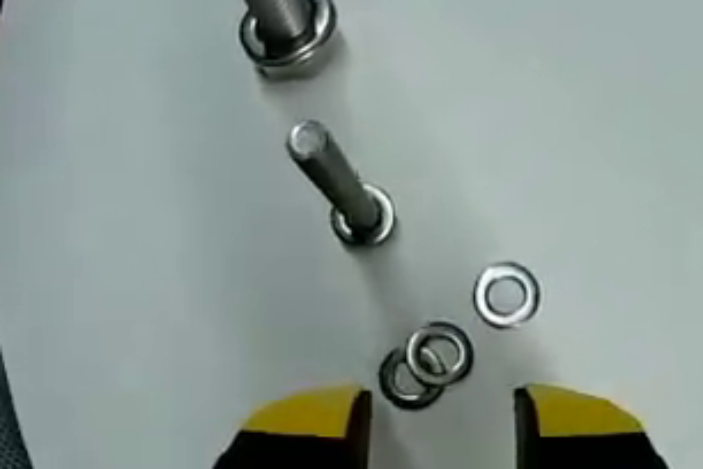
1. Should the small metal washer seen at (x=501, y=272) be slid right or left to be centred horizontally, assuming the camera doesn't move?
left
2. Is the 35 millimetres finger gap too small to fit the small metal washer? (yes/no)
no
